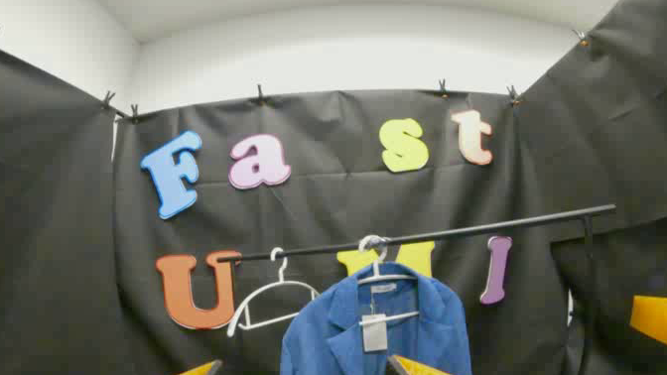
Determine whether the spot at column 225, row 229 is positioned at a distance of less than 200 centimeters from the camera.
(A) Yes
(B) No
A
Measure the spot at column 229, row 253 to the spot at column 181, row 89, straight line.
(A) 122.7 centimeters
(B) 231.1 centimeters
A
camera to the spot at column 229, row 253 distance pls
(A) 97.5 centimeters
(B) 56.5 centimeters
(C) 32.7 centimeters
A
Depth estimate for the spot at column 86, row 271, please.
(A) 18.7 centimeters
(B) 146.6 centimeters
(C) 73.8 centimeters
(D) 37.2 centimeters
C
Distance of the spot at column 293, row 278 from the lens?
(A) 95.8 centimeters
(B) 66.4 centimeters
A
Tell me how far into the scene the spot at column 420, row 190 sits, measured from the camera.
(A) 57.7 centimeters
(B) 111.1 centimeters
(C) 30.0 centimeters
B
